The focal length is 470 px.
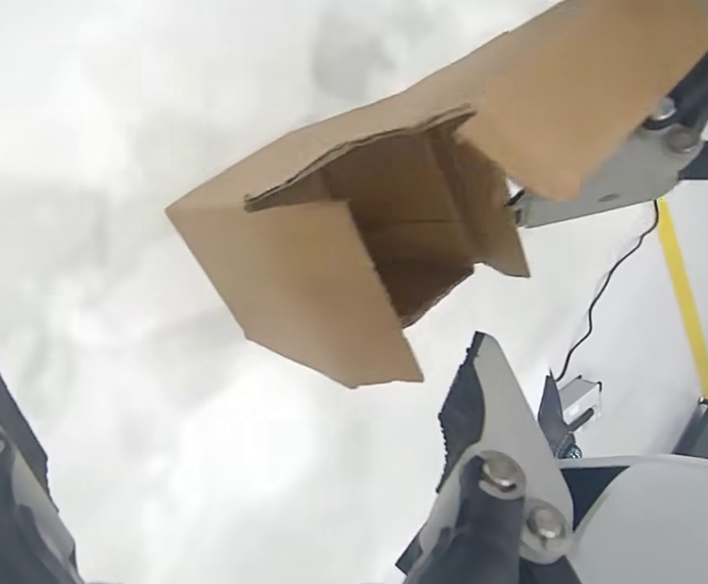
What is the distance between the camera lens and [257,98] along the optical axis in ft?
0.725

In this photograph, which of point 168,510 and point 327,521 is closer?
point 168,510

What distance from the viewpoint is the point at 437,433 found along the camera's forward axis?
0.345 meters

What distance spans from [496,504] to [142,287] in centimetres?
16.6

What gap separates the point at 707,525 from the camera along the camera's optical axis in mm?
420

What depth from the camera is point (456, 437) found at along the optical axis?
0.348 feet

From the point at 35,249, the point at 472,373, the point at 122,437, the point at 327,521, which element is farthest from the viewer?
the point at 327,521

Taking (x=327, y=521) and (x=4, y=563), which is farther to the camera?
(x=327, y=521)

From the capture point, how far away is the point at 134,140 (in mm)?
185

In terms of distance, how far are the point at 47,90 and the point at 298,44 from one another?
0.399ft

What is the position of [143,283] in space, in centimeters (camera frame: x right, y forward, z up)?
(-9.2, 19.4, 0.4)

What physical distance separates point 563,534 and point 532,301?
326mm

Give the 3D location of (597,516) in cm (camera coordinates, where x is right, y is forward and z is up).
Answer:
(22.7, 47.8, -21.0)

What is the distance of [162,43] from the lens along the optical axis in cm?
18.8

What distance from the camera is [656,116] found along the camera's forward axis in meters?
0.153

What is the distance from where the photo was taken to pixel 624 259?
1661 millimetres

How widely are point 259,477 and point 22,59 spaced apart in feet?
0.744
